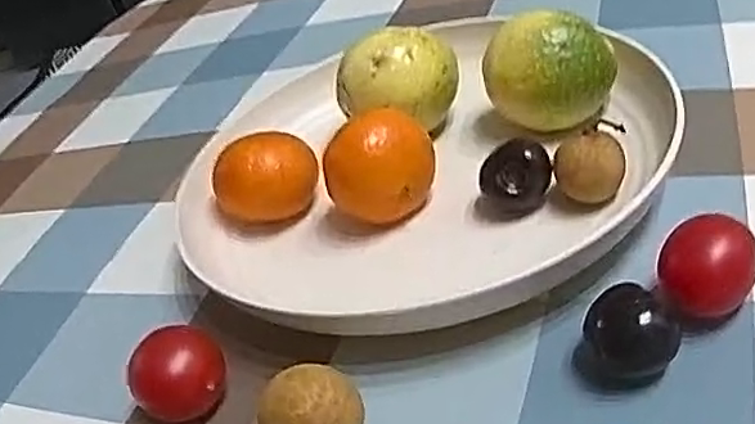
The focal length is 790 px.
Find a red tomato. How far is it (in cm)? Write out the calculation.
Pixel: (180, 366)
Edge pixels: (142, 410), (213, 339)
Apparent span = sqrt((213 - 142)^2 + (410 - 339)^2) = 100 px
Real span: about 3.2 cm
Depth = focal length * real span / apparent span = 790 * 3.2 / 100 = 25.3 cm
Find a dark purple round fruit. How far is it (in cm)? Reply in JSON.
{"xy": [630, 332], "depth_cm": 19.4}
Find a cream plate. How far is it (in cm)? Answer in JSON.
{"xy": [458, 262], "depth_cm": 26.4}
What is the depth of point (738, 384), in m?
0.189
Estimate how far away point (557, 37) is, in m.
0.277
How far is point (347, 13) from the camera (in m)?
0.501
